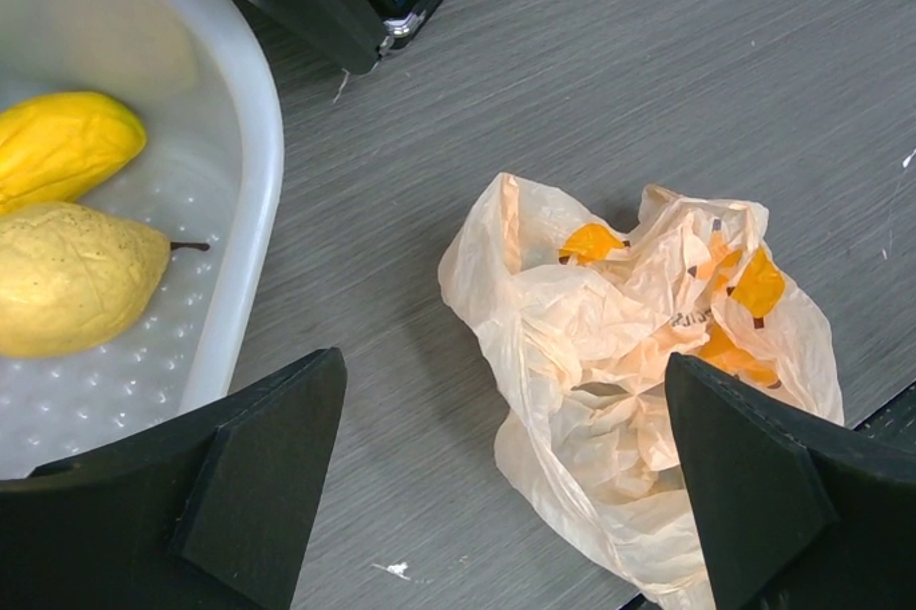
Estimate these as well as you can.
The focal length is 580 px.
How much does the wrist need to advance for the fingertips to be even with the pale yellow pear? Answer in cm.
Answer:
about 7.9 cm
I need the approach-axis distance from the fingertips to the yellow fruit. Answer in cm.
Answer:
about 14.7 cm
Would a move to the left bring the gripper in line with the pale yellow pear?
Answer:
yes
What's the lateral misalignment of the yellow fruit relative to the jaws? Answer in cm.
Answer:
left: 22.3 cm
